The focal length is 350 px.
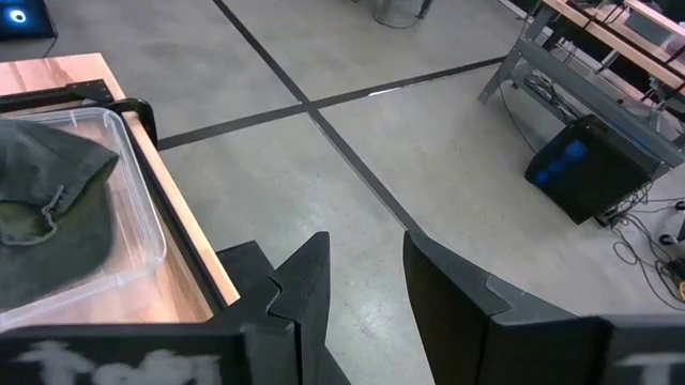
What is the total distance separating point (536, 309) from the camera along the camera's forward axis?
0.063 meters

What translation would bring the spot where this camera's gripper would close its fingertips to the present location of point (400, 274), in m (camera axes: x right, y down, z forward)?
(0.265, 0.369, 1.505)

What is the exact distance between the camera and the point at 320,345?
8.4 cm

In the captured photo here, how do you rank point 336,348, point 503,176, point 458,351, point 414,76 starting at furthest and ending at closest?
point 414,76 > point 503,176 > point 336,348 > point 458,351

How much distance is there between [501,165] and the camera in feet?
7.708

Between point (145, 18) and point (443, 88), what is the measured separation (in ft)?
7.055

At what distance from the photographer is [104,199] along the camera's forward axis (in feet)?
1.566

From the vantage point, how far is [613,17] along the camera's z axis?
2105 millimetres

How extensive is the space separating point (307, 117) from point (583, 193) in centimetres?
174.7

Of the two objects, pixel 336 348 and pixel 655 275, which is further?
pixel 655 275

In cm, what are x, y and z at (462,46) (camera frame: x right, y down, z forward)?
(116.1, -137.3, 330.8)

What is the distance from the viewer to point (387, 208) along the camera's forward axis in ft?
6.007

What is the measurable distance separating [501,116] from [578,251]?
118.2 centimetres

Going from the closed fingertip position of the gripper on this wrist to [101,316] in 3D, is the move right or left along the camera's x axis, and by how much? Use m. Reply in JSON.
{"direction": "left", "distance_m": 0.299}

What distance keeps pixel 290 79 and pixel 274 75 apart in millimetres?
104

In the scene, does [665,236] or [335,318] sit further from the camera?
[665,236]

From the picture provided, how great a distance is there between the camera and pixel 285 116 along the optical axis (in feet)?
6.650

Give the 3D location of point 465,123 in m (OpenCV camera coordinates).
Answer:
(0.899, -0.487, 2.528)

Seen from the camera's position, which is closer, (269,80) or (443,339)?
(443,339)

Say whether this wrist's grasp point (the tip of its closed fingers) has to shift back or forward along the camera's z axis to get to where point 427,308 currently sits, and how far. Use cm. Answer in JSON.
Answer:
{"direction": "back", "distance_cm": 2.0}

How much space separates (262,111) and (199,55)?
1.953 feet

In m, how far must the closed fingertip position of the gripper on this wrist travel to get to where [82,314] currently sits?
0.411

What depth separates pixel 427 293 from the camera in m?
0.089

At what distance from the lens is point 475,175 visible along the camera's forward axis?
2199 mm

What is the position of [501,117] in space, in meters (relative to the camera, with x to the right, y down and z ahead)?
(1.260, -0.578, 2.731)

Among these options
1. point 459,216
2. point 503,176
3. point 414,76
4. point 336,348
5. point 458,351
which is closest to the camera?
point 458,351

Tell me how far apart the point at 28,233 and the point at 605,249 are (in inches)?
105.12
